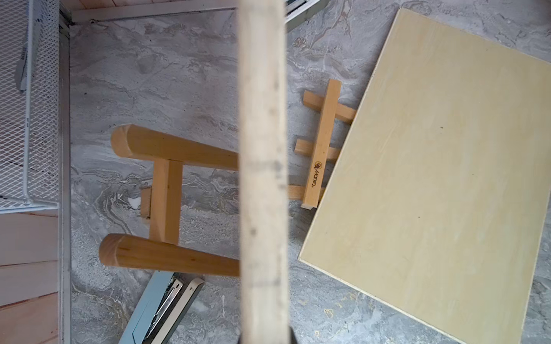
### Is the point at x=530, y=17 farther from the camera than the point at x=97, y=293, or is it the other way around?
The point at x=530, y=17

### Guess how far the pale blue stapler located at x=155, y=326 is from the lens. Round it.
~33 cm

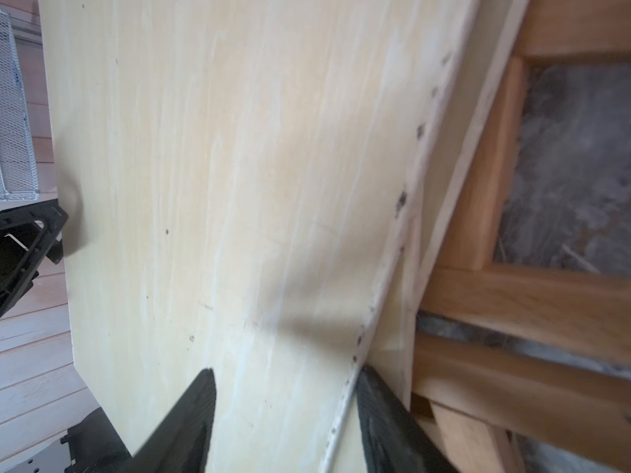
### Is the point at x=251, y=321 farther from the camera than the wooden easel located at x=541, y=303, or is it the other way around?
The point at x=251, y=321

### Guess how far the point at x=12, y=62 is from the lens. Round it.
~47 cm

